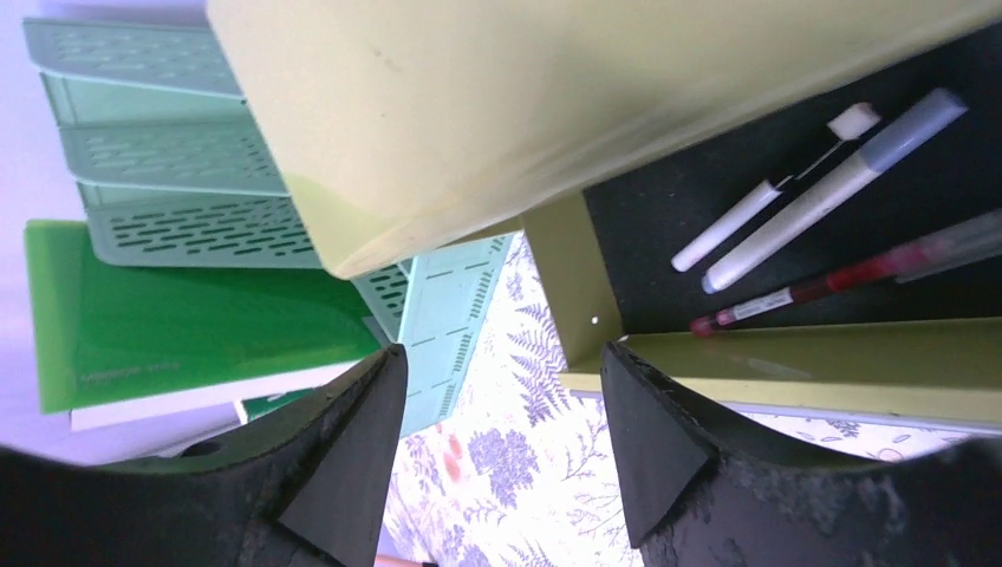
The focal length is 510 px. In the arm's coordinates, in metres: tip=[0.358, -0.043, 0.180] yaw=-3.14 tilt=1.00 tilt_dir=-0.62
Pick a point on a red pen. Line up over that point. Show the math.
Red pen: at (969, 236)
Spot straight below the gripper: (761, 256)
Error right in the picture ≈ 0.070 m
Error up in the picture ≈ 0.023 m
Picture right, in the arm's axes = (cos(yaw), sin(yaw)) = (cos(-3.14), sin(-3.14)) = (-1.000, -0.002)
Picture up, in the arm's axes = (-sin(yaw), cos(yaw)) = (0.002, -1.000)
Move = error right × picture right + error up × picture up = 0.070 × (-1.000, -0.002) + 0.023 × (0.002, -1.000) = (-0.070, -0.023) m
New position = tip + move = (0.358, -0.043) + (-0.070, -0.023) = (0.288, -0.066) m
Distance to move = √((-0.070)² + (-0.023)²) = 0.074 m
Lined up before the move (within 0.02 m)? 0.074 ≥ 0.02, so no
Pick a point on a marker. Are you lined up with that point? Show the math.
Marker: at (941, 106)
Spot straight below the gripper: (761, 256)
Error right in the picture ≈ 0.054 m
Error up in the picture ≈ 0.067 m
Picture right, in the arm's axes = (cos(yaw), sin(yaw)) = (cos(-3.14), sin(-3.14)) = (-1.000, -0.002)
Picture up, in the arm's axes = (-sin(yaw), cos(yaw)) = (0.002, -1.000)
Move = error right × picture right + error up × picture up = 0.054 × (-1.000, -0.002) + 0.067 × (0.002, -1.000) = (-0.054, -0.067) m
New position = tip + move = (0.358, -0.043) + (-0.054, -0.067) = (0.304, -0.110) m
Distance to move = √((-0.054)² + (-0.067)²) = 0.086 m
Lined up (within 0.02 m)? 0.086 ≥ 0.02, so no
